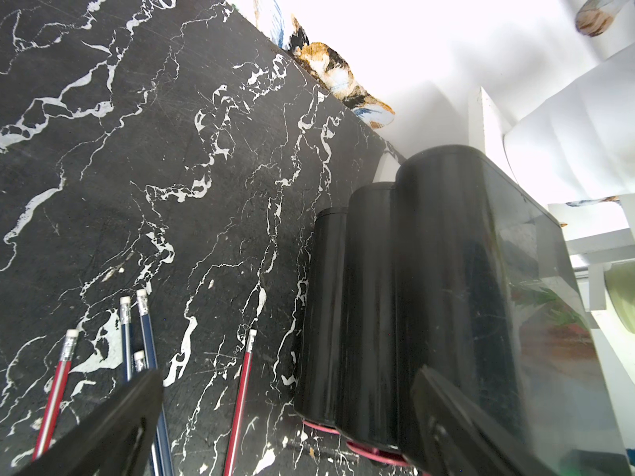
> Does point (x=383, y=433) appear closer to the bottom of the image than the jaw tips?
yes
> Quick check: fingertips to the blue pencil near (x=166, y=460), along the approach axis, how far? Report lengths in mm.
42
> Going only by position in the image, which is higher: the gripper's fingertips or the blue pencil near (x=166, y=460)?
the gripper's fingertips
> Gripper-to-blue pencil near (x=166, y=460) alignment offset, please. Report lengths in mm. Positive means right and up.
[-90, -140]
